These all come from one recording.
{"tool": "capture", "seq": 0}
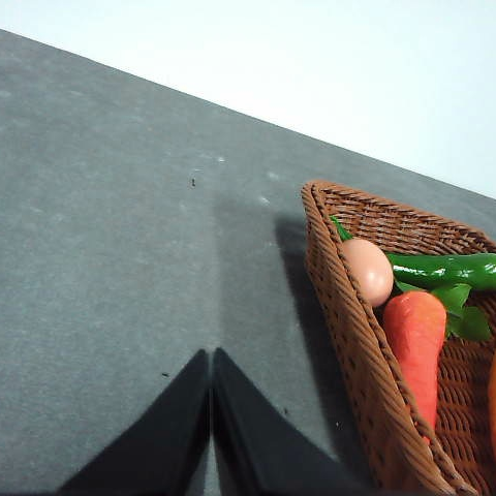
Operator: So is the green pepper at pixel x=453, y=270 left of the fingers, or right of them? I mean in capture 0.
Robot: right
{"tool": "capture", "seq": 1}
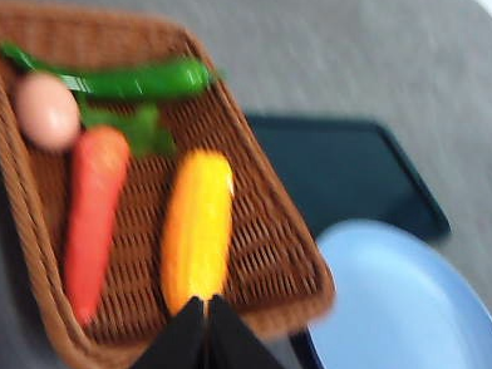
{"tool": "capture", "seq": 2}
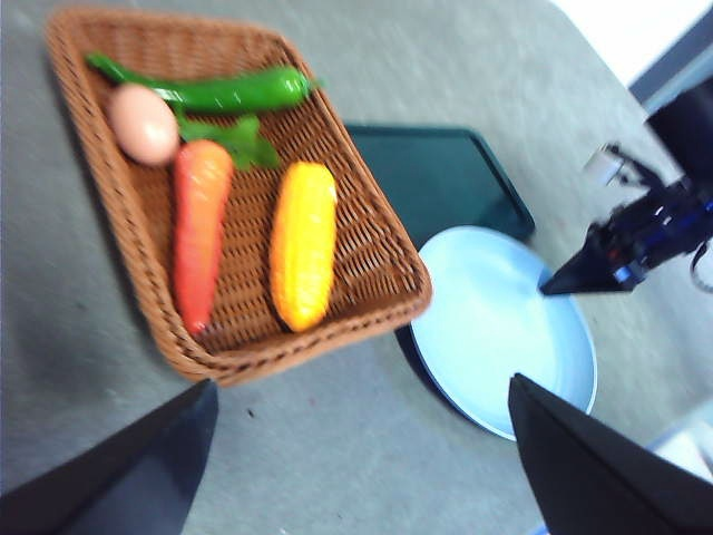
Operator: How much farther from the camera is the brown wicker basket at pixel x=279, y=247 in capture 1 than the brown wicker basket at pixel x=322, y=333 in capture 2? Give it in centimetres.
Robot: 9.9 centimeters
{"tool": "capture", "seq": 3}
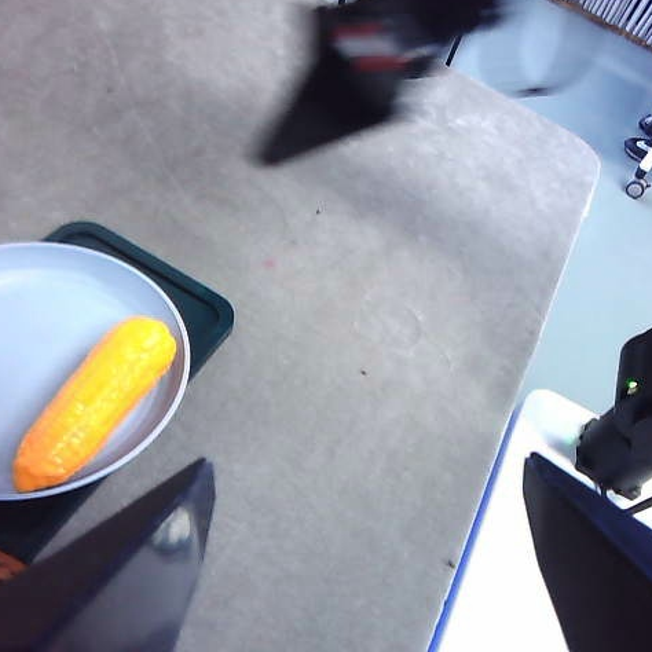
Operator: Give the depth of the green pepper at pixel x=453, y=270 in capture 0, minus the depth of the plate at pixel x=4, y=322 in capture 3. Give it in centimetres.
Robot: -6.6 centimeters
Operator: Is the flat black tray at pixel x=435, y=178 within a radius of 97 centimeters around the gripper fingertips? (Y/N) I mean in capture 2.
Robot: Y
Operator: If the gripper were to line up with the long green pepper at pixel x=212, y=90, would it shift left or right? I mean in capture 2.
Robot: left
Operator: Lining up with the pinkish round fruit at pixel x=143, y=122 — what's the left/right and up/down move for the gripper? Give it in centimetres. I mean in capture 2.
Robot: 15.2 centimeters to the left; 4.3 centimeters up
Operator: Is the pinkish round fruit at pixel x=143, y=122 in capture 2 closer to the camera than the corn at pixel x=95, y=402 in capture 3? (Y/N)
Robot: Y
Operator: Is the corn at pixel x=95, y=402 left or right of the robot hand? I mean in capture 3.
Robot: left
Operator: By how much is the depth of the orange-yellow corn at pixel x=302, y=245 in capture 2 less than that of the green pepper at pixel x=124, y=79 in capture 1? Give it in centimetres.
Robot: 10.7 centimeters
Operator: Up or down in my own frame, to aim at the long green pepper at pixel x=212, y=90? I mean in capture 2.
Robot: up
